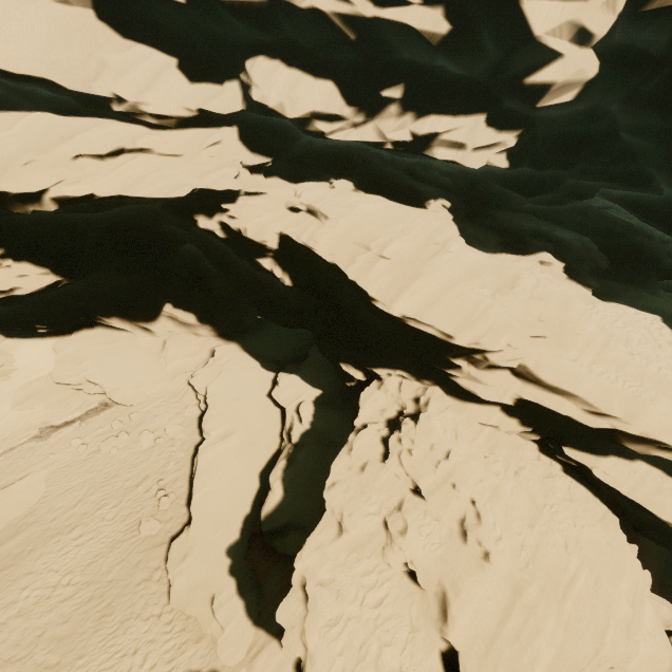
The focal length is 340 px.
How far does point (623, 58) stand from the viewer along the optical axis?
967 centimetres

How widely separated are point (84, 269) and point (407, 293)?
1411 centimetres

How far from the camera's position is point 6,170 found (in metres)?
9.49

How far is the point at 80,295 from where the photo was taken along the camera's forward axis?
62.3 ft

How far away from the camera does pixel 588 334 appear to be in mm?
11194

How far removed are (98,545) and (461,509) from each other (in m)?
13.3

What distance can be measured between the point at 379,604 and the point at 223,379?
13.6 metres

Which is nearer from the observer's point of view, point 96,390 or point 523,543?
point 523,543

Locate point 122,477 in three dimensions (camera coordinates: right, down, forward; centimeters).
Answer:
(-963, 635, 1522)

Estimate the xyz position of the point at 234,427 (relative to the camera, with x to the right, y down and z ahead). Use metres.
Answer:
(-4.94, 4.43, 16.38)

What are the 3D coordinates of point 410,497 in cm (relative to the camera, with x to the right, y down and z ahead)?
(219, 473, 992)

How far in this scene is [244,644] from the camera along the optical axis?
1001 centimetres

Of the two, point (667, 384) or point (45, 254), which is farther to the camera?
point (45, 254)

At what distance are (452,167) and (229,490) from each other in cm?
1634

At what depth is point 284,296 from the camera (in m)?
15.5

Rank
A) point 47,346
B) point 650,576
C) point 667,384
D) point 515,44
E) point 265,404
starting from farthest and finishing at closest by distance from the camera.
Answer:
1. point 47,346
2. point 265,404
3. point 650,576
4. point 667,384
5. point 515,44

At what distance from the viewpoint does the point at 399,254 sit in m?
11.3

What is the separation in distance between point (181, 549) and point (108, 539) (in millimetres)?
3360

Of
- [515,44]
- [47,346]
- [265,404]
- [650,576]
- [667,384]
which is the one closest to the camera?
[515,44]

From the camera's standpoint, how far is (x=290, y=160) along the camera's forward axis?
1434cm

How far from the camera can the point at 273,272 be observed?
13328 mm

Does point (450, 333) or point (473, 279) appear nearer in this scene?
point (450, 333)

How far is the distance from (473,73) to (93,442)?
22.1 metres
